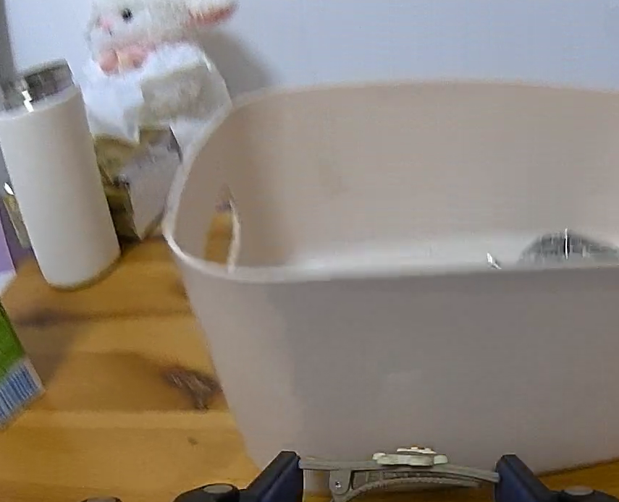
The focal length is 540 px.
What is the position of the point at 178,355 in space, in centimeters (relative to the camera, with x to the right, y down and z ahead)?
(-7.5, 5.7, 29.4)

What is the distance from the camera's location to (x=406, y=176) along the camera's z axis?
327 millimetres

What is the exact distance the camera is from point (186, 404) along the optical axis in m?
0.26

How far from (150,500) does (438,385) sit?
14.2cm

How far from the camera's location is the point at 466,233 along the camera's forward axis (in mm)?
344

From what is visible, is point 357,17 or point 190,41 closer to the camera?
point 190,41

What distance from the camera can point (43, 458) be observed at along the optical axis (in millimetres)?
236

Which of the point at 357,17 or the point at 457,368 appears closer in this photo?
the point at 457,368

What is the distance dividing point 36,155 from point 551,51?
1.728ft

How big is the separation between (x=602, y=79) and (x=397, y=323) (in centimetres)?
57.2

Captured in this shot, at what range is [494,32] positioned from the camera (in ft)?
1.78

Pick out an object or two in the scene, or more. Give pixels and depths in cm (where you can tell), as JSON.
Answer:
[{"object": "plush lamb", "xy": [147, 45], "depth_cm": 46.3}, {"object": "white bottle", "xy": [56, 200], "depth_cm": 34.0}, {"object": "round wooden table", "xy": [96, 414], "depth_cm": 26.0}, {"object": "beige plastic bin", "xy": [516, 370], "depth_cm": 14.7}, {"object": "metal hair clip", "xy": [397, 479]}]

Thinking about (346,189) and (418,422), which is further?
(346,189)

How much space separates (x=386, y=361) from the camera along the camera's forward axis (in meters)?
0.14

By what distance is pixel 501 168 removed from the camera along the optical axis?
0.32 m

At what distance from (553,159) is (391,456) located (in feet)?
0.78

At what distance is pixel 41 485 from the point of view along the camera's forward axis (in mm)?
221

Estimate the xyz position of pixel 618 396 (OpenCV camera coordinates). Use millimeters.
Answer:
(105, 48, 158)
